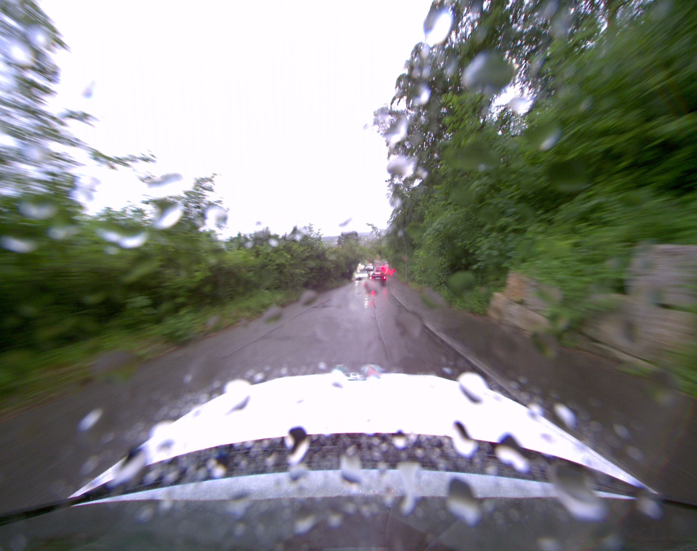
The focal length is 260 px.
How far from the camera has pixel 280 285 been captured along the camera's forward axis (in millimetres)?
12679

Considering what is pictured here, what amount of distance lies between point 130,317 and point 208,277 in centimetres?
322

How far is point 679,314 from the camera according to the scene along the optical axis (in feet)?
9.21

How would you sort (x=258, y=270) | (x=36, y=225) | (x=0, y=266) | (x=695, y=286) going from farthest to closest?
(x=258, y=270), (x=36, y=225), (x=0, y=266), (x=695, y=286)

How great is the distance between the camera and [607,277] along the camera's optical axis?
4.05 metres

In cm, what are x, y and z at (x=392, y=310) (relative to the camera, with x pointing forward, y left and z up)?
(1025, -153, -141)

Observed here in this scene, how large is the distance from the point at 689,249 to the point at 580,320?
62.8 inches

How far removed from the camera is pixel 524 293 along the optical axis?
5.62 metres

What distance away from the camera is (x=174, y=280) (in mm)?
6420

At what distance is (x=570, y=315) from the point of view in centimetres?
422

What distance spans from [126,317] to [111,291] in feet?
4.19

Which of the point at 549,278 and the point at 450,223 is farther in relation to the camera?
the point at 450,223

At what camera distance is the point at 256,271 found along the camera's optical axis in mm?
12365

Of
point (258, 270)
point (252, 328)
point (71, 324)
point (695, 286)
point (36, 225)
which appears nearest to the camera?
point (695, 286)

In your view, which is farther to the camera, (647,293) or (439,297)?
(439,297)

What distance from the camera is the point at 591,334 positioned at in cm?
404

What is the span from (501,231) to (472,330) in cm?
345

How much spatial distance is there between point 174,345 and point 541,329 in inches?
280

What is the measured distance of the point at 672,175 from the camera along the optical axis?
5.01 meters

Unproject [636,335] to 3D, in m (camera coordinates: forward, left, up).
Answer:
(3.34, -3.62, -0.78)

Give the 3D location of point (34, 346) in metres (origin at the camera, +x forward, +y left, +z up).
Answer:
(3.71, 4.54, -1.01)

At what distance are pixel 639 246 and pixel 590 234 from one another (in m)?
1.12

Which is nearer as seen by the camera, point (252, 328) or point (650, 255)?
point (650, 255)
